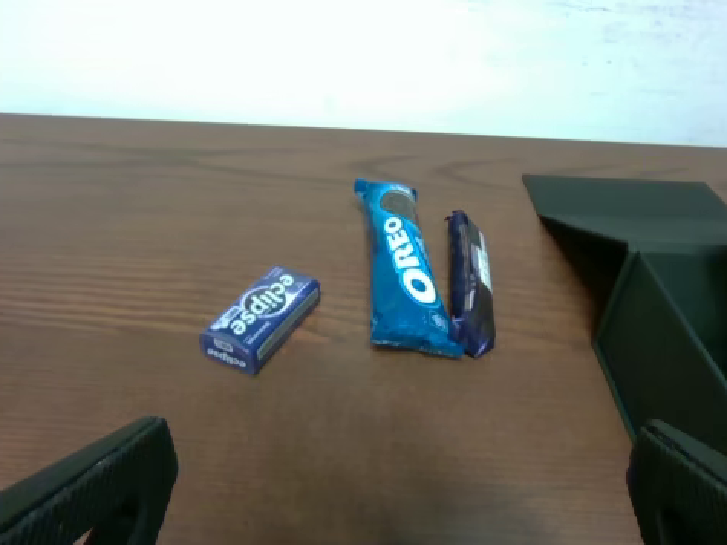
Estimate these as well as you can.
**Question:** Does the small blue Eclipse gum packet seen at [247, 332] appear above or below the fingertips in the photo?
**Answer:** above

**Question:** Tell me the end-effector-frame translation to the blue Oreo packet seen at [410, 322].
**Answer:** right: 0.7 cm, down: 8.8 cm, forward: 18.5 cm

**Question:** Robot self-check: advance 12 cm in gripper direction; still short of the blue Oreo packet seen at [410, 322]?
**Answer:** yep

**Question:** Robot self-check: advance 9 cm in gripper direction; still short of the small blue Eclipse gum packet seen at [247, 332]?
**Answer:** yep

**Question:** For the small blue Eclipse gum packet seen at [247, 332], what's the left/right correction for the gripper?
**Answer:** left: 9.0 cm

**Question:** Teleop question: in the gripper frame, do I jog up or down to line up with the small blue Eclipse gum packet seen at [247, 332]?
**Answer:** down

